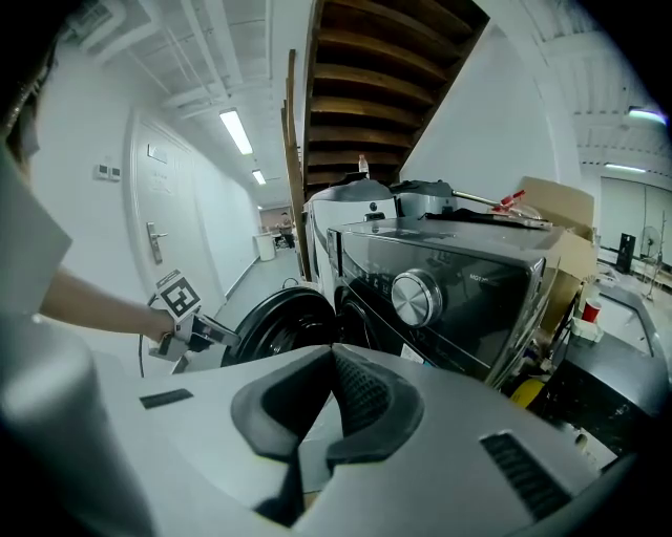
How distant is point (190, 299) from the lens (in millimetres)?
213

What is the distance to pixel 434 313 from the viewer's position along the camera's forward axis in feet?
0.456

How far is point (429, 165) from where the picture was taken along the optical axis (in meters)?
1.366

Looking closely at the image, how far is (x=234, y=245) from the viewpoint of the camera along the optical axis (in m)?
2.704

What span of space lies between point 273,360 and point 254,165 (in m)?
4.486

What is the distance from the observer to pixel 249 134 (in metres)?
2.011

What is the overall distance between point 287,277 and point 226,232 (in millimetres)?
1327

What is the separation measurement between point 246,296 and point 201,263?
765 mm

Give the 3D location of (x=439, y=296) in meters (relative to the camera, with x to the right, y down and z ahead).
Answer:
(0.105, 0.030, 0.141)

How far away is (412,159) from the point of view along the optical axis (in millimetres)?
1559

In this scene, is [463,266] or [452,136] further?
[452,136]

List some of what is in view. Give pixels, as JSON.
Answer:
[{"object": "door", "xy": [274, 324]}]

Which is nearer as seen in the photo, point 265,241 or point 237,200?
point 237,200

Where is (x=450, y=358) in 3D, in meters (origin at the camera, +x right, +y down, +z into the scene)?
(0.124, 0.098, 0.132)

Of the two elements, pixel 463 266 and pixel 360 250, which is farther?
pixel 360 250

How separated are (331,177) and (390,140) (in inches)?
30.85

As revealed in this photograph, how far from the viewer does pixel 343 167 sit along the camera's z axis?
1659mm

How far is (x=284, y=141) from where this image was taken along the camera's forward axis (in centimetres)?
152.7
